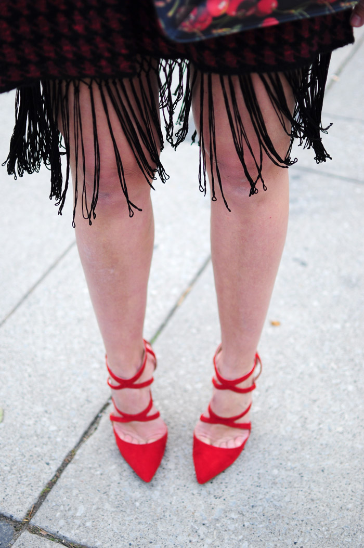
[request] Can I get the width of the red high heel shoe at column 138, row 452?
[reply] 7.9 centimetres
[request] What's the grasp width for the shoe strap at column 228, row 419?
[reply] 1.4 centimetres
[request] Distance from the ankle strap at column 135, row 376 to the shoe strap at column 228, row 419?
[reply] 15.5 centimetres
